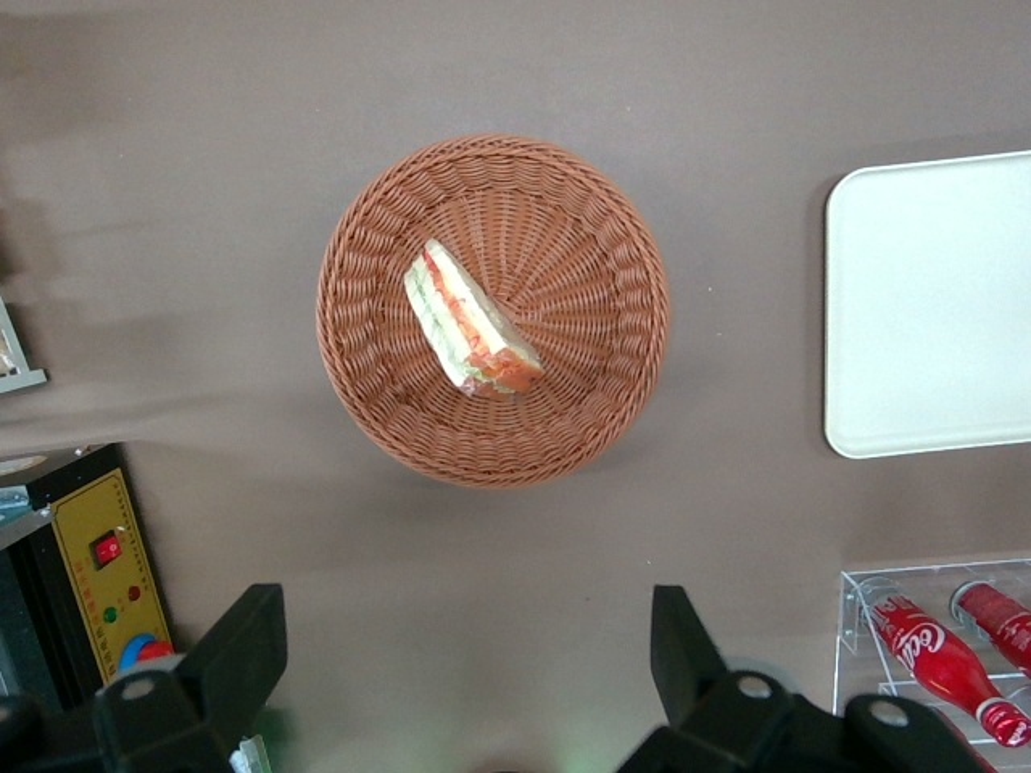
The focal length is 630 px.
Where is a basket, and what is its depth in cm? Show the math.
Position in the image: (372, 372)
Opposite edges: (318, 311), (669, 311)
Size in the image = 669 - 318 = 351 px
Real size ≈ 29.1 cm
Distance = focal length * real size / size in the image = 630 * 29.1 / 351 = 52.2 cm
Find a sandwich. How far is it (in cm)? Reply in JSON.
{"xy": [469, 321], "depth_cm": 46.9}
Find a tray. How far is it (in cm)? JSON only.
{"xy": [936, 306], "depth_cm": 56.8}
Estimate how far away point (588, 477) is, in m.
0.609
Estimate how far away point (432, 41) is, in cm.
52.2
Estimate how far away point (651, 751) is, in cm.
8.3
